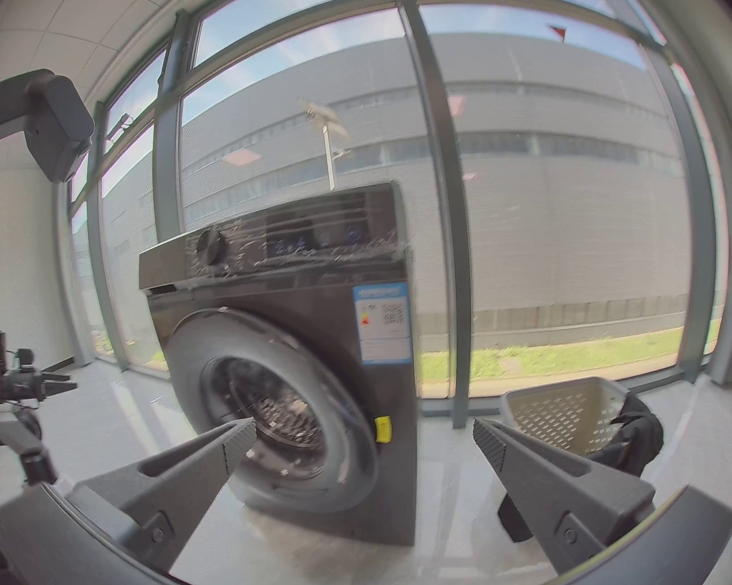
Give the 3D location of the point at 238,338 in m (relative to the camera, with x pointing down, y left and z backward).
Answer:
(0.069, 0.196, -0.327)

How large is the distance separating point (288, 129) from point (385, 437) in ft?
3.98

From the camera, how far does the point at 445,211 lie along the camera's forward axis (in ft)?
2.50

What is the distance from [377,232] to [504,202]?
2.597ft

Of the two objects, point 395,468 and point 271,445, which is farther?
point 271,445

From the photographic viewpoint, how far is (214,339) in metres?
0.35

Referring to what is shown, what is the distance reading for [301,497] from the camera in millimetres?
429

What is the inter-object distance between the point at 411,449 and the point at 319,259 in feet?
1.08

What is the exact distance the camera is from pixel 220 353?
0.36 metres

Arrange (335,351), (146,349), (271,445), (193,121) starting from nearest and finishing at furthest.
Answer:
(335,351), (271,445), (193,121), (146,349)

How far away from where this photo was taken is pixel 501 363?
91.7 cm

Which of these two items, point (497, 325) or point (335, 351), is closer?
point (335, 351)

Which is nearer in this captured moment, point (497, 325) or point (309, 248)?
point (309, 248)

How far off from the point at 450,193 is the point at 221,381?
838 millimetres

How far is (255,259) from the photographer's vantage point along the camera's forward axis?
1.028ft

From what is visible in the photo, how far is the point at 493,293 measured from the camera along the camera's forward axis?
88.0cm

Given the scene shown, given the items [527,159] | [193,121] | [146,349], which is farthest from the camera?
[146,349]

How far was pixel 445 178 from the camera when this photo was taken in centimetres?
70.8

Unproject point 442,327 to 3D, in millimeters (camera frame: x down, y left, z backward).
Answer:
(142, -318, -938)

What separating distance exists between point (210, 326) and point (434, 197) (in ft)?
2.78

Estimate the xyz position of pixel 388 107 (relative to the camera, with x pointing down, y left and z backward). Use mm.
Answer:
(-772, -97, -825)

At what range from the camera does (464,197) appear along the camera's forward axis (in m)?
0.71

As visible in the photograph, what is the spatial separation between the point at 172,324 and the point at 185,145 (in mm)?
1378
